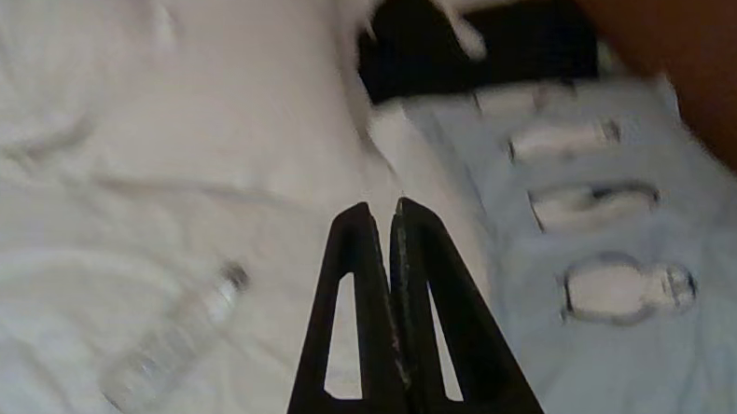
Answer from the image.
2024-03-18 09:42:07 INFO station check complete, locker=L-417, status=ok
Question: What's the depth of the spot at (x=441, y=164) in this frame (inches)?
Answer: roughly 34.7 in

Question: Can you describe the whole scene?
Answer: A black two-fingered gripper points into a slightly blurry view of rumpled white fabric. A clear bottle lies on its side at the lower left, and a light blue cloth with a row of white shapes is on the right. Something black is near the top, and there is a brown area in the top right corner.

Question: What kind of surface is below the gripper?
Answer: It is a rumpled white cloth that looks like a bed sheet.

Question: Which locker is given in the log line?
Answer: The locker is L-417.

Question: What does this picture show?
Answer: A black gripper is held above white fabric, with a clear plastic bottle on the left and a light blue patterned cloth on the right.

Question: Give the depth of the spot at (x=298, y=15) relative to the camera. (Unit: inches)
Answer: roughly 39.5 in

Question: What's the 3D distance the point @ (x=631, y=297) to the spot at (x=281, y=118) (inches)?
Answer: roughly 21.6 in

Question: Tell me the distance from the viewpoint to the point @ (x=631, y=297). (Unit: inches)
Answer: roughly 21.2 in

